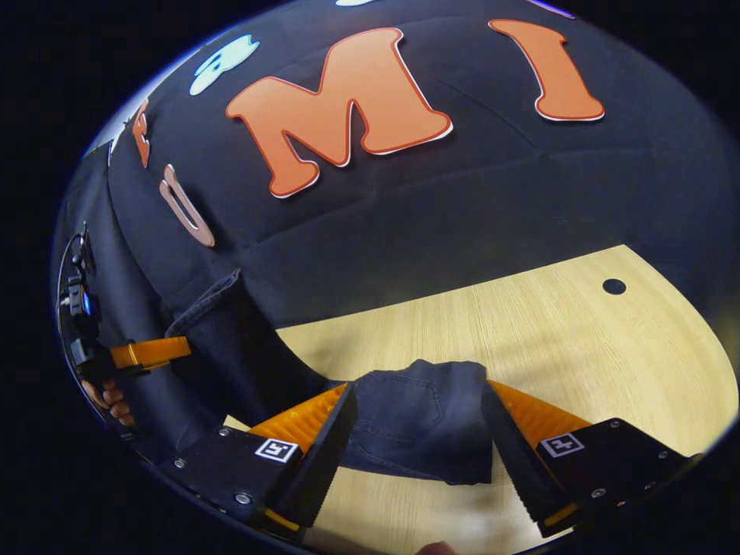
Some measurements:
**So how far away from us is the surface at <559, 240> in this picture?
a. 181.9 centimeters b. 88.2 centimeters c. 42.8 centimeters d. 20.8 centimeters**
c

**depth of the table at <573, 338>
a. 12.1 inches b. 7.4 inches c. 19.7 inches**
a

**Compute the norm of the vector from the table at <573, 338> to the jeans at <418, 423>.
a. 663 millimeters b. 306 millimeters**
b

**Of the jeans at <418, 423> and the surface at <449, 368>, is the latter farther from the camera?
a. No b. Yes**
b

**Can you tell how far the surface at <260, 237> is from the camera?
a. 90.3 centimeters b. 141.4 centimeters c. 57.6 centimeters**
c

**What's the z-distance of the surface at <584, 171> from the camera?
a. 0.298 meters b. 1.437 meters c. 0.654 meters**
a

